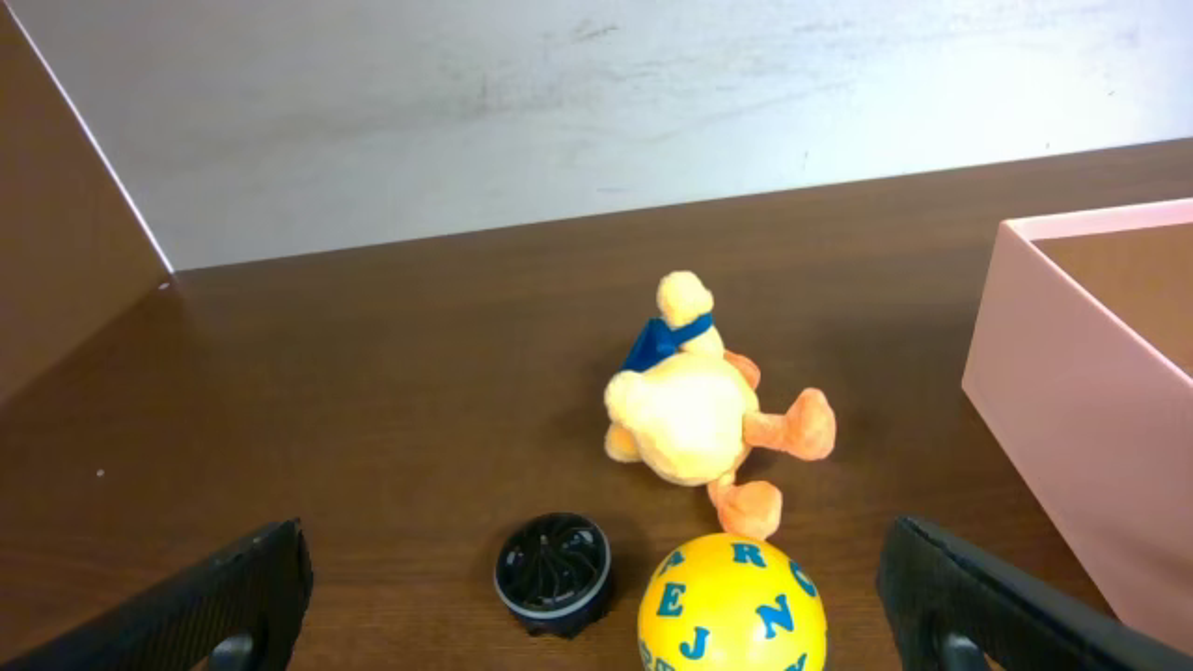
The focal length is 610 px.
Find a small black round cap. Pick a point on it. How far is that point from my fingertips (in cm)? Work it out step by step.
Where the fingertips would meet: pixel (592, 551), depth ≈ 9.5 cm
Small black round cap: pixel (552, 576), depth ≈ 25.9 cm
Forward = object depth − fingertip depth = 25.9 − 9.5 = 16.4 cm
Right of the fingertips ≈ -1.9 cm
Down from the fingertips ≈ 6.9 cm
Straight-line distance = √(forward² + right² + down²) = √(16.4² + (-1.9)² + 6.9²) = 17.9 cm
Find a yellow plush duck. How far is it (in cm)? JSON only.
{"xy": [690, 425], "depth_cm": 28.6}
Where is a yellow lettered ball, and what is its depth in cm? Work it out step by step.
Pixel: (731, 612)
Opposite edges: (644, 602), (821, 602)
Apparent span = 821 − 644 = 177 px
Actual span ≈ 6.4 cm
Depth = focal length × actual span / apparent span = 610 × 6.4 / 177 = 22.1 cm
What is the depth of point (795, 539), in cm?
28.1
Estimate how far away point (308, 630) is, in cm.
28.1
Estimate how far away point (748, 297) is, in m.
0.46
